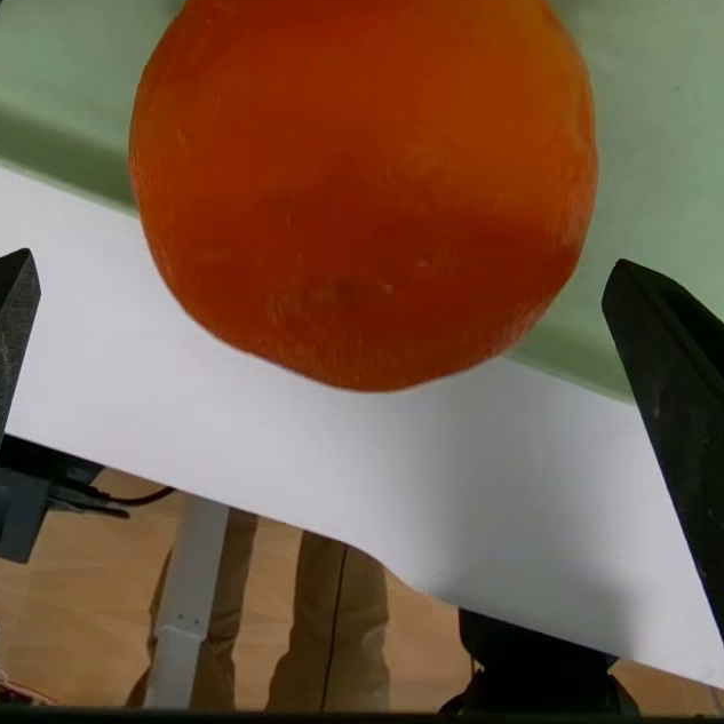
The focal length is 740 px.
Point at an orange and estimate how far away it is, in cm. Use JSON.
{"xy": [364, 138], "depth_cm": 8.8}
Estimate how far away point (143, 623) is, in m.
2.504
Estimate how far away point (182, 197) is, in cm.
10.0
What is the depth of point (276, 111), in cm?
9.0
